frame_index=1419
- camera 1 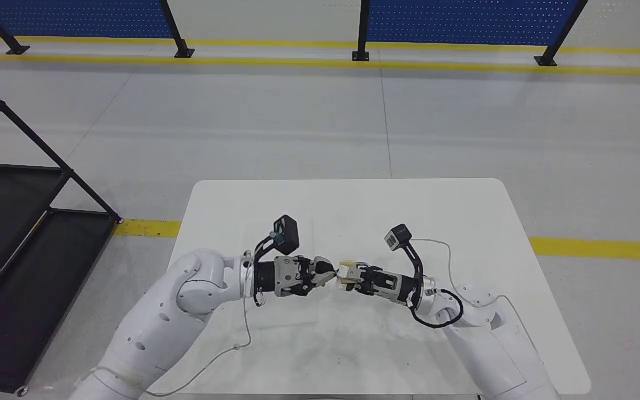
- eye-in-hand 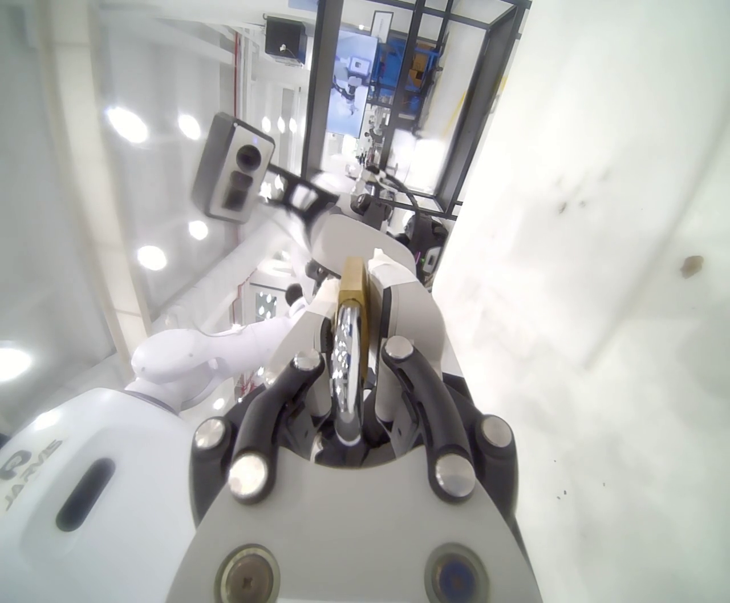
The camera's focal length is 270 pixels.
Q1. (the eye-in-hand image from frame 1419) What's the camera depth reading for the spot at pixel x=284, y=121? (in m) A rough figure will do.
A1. 5.1 meters

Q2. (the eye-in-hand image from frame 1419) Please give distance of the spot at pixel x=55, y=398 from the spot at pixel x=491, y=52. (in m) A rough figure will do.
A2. 4.9 meters

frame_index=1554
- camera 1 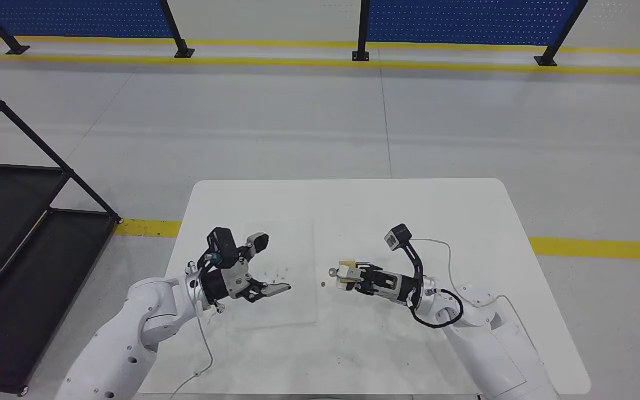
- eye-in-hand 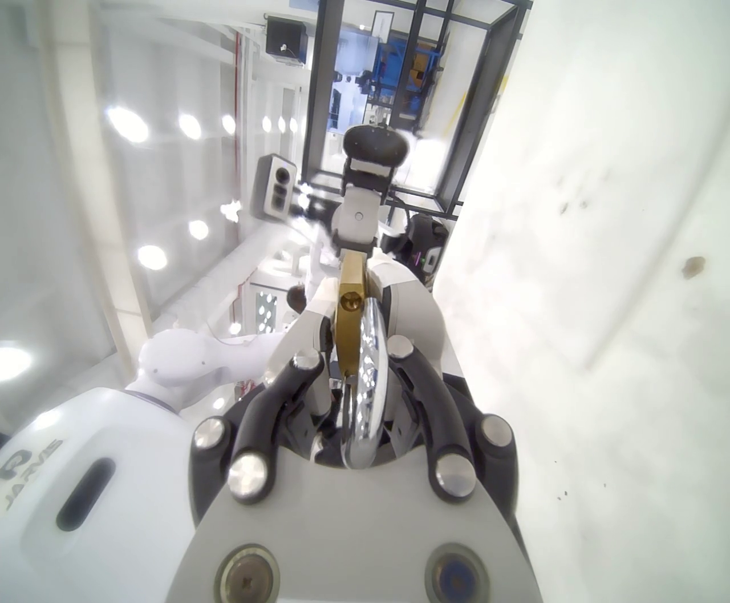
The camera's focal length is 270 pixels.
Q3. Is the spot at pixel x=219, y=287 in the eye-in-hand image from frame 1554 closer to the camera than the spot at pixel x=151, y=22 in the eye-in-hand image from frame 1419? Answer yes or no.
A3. no

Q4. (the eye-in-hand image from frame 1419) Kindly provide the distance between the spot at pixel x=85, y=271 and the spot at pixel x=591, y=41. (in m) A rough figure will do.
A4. 4.4 meters

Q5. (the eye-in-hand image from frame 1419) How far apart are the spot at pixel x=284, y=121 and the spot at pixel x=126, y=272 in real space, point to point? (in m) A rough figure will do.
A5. 3.8 meters

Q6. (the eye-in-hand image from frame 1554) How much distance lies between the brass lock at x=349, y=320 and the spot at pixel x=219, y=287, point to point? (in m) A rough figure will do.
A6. 5.3 meters

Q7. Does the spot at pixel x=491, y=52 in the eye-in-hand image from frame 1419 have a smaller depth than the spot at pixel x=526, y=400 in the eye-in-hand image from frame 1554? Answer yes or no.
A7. no

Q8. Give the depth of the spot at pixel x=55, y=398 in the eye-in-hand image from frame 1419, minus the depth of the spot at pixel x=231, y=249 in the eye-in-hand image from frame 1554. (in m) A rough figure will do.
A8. -2.6 meters

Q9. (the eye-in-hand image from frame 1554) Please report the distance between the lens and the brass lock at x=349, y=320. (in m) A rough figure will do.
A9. 0.1 meters

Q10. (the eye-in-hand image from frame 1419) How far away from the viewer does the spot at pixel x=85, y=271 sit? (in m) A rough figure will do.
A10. 3.0 meters

